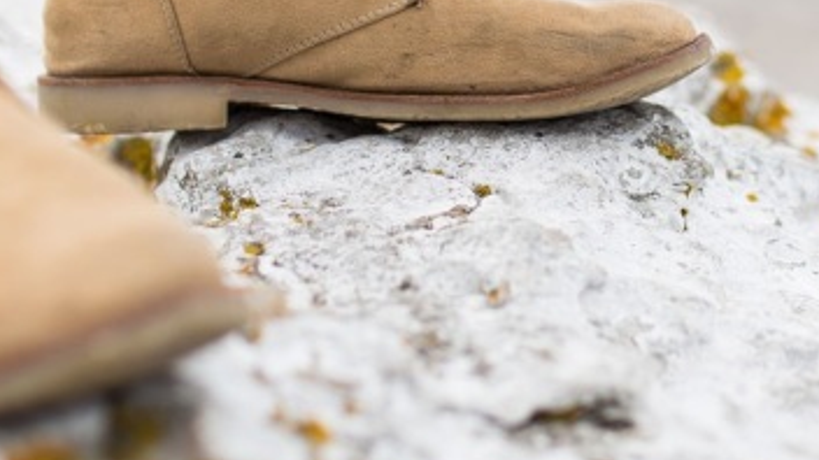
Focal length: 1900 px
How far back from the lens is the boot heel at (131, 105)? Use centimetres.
About 86.6 cm from the camera.
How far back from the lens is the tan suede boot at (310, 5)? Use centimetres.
About 85.0 cm from the camera.
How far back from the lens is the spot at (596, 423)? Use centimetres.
About 66.2 cm from the camera.
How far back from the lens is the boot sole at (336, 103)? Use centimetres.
About 86.8 cm from the camera.
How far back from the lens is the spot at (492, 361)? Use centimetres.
About 68.1 cm from the camera.
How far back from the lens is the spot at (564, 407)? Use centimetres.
About 66.2 cm from the camera.
